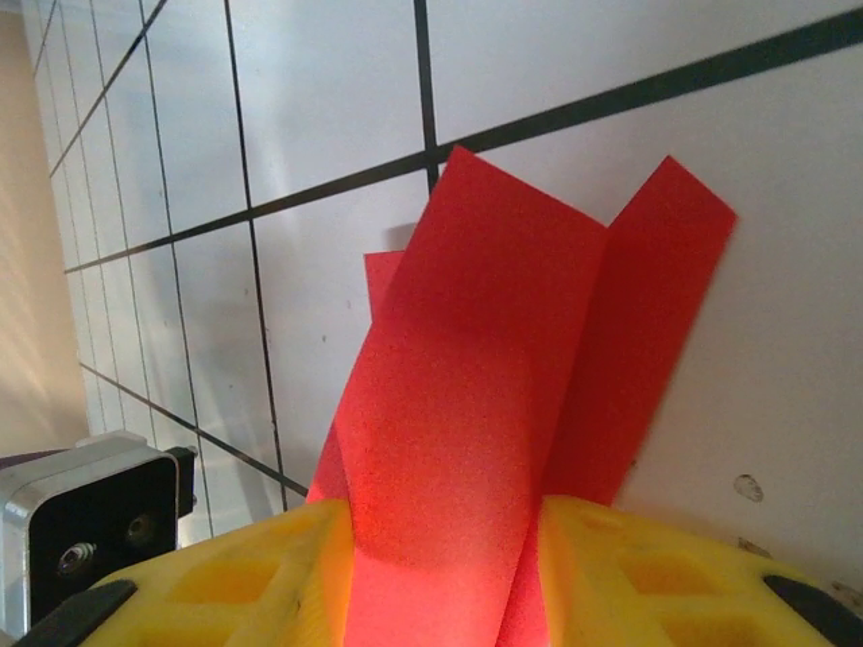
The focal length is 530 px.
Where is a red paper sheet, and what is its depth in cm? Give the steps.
Location: (445, 425)
Edge pixels: (350, 382), (551, 436)
Size in pixels = sqrt((551 - 350)^2 + (436 - 382)^2) = 208 px
Real size ≈ 3.6 cm
Distance = focal length * real size / size in pixels = 530 * 3.6 / 208 = 9.2 cm
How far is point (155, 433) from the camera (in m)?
0.354
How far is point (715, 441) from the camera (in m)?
0.079
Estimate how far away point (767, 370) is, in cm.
7.2
